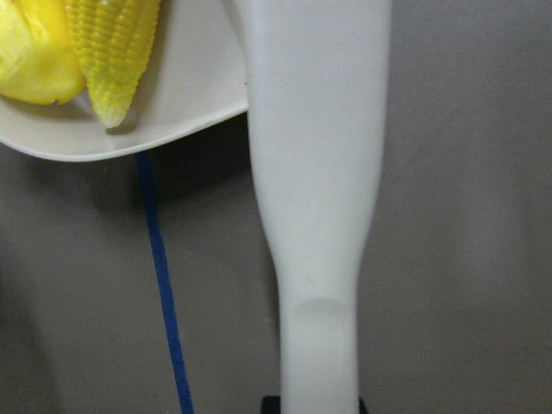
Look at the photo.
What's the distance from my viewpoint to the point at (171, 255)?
Roughly 0.268 m.
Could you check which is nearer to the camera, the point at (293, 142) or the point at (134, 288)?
The point at (293, 142).
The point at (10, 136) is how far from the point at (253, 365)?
Roughly 0.202 m.
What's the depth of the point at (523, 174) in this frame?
Roughly 0.213 m.
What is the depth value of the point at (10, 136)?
Roughly 0.224 m.
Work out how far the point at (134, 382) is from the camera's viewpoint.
Roughly 0.291 m.
